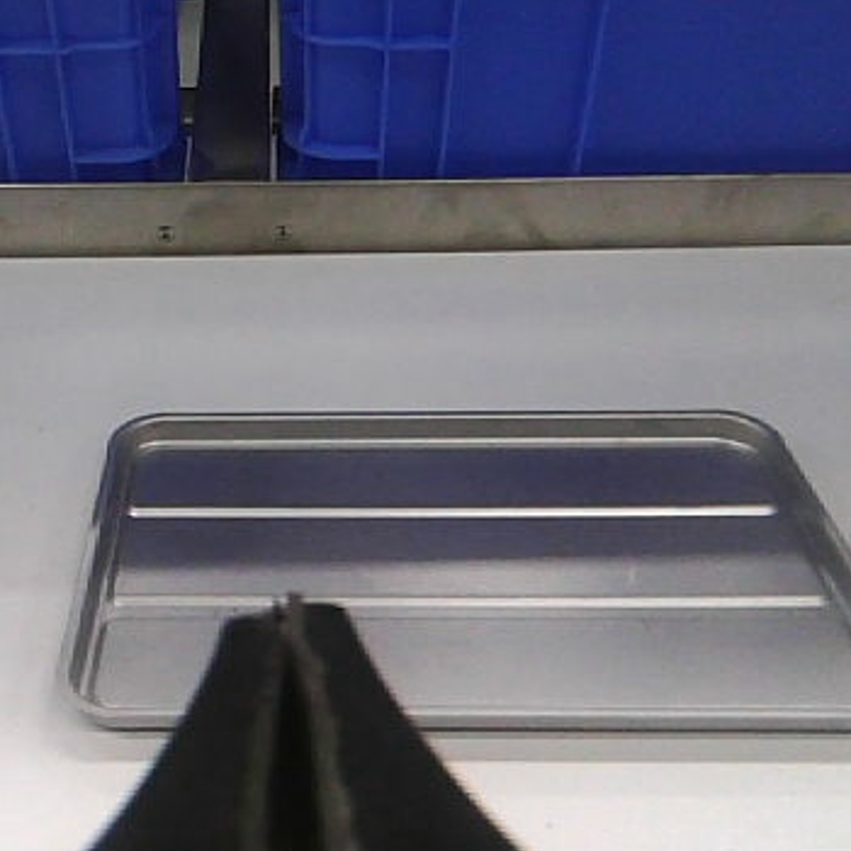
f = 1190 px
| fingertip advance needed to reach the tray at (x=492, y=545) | 9.2 in |
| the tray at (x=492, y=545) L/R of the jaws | right |
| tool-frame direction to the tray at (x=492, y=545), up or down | down |
